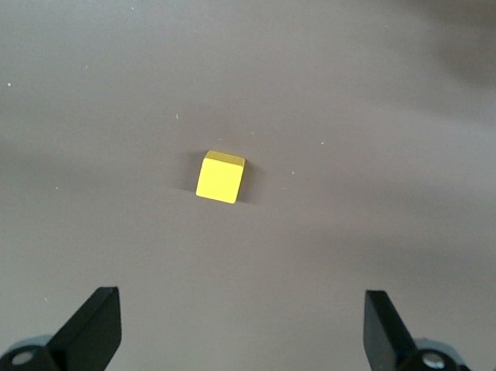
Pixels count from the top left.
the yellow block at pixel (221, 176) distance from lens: 506 mm
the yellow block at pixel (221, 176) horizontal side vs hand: left
